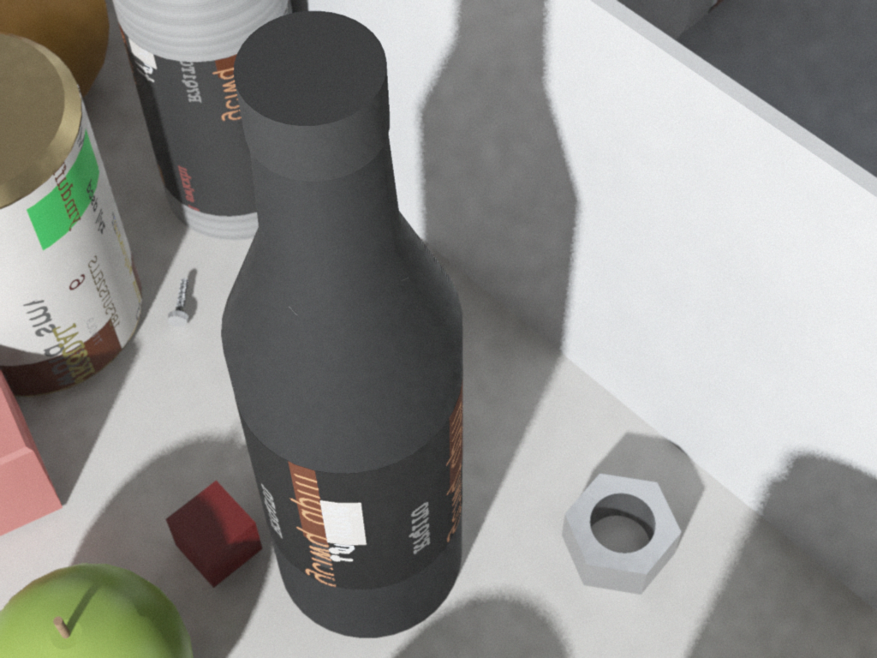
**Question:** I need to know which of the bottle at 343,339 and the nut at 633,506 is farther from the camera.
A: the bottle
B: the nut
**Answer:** B

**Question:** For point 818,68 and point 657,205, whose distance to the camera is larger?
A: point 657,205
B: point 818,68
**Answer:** B

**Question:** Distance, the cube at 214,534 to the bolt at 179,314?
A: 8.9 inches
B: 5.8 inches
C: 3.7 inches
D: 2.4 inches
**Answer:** C

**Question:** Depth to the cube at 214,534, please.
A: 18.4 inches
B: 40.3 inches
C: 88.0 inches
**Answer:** A

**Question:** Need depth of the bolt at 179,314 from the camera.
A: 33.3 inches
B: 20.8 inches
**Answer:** B

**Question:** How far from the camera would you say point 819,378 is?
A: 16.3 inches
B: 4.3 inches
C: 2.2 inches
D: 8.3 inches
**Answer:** A

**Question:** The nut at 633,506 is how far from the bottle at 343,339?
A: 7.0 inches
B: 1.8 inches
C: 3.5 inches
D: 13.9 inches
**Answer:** A

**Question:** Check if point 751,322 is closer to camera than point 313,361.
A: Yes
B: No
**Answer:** B

